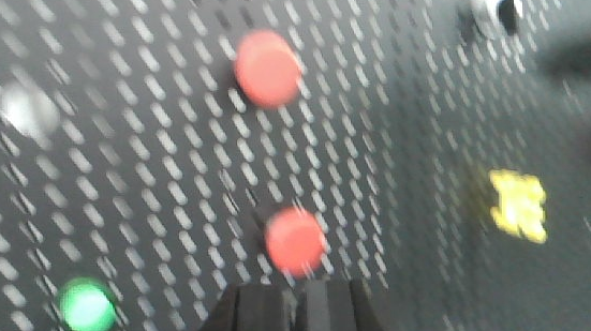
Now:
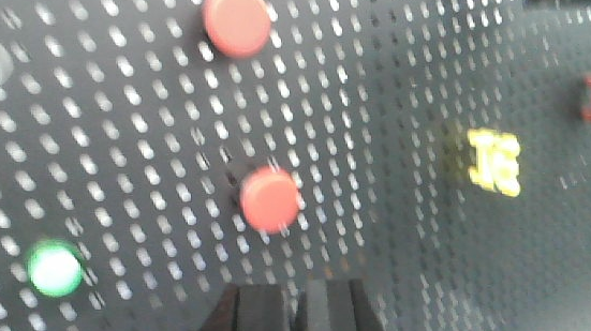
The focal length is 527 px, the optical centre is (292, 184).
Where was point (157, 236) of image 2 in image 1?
[186, 277]
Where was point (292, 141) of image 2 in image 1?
[318, 186]
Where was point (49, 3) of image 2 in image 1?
[95, 59]
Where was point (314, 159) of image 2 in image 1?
[340, 203]
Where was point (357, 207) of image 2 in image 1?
[382, 250]
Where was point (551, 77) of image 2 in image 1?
[574, 122]
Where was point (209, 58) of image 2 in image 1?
[241, 108]
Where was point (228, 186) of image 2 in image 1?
[256, 229]
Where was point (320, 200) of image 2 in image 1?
[345, 244]
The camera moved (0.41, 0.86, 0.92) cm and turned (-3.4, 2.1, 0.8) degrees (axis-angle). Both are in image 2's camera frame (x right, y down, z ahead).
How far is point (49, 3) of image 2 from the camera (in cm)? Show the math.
Match in image 1: (95, 59)
Lens distortion: small
Without the rotation = (95, 59) rotated by (3.4, -2.1, -0.8) degrees = (67, 26)
Disparity in y = 26 − 3 = 23 px
Pixels from centre = 26 − 184 = -158 px
Depth = (focal length × move down − pixels from centre × move ahead) ÷ disparity = (527 × 0.86 − (-158) × 0.92) ÷ 23 = (453.22 − (-145.36)) ÷ 23 = 598.58 ÷ 23 = 26.0 cm
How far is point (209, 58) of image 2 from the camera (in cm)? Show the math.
Match in image 1: (241, 108)
Lens distortion: small
Without the rotation = (241, 108) rotated by (3.4, -2.1, -0.8) degrees = (219, 76)
Disparity in y = 76 − 58 = 18 px
Pixels from centre = 76 − 184 = -108 px
Depth = (focal length × move down − pixels from centre × move ahead) ÷ disparity = (527 × 0.86 − (-108) × 0.92) ÷ 18 = (453.22 − (-99.36)) ÷ 18 = 552.58 ÷ 18 = 30.7 cm
